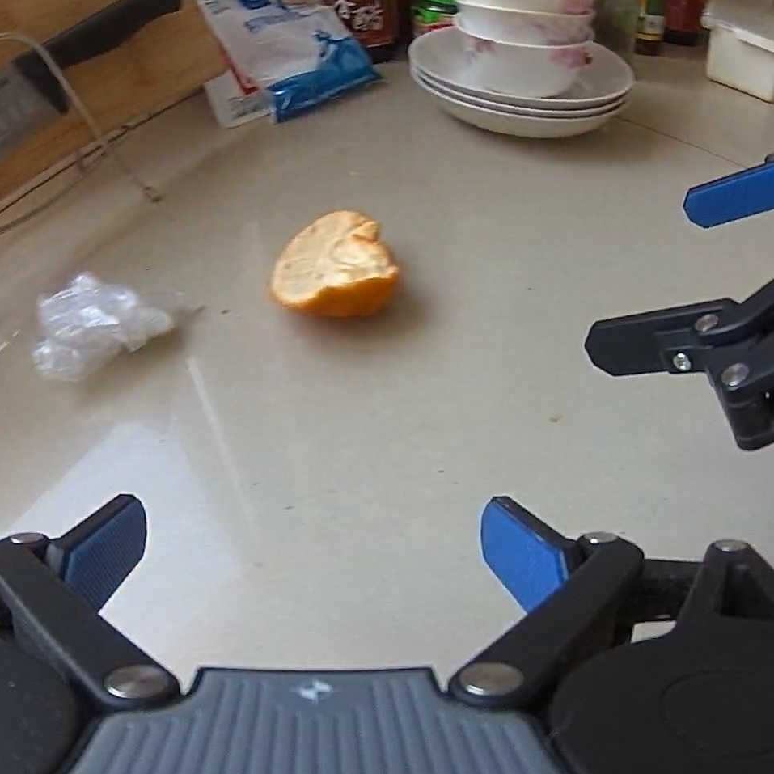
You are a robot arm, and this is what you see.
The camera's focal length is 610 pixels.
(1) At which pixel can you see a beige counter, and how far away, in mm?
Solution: (322,433), 259 mm
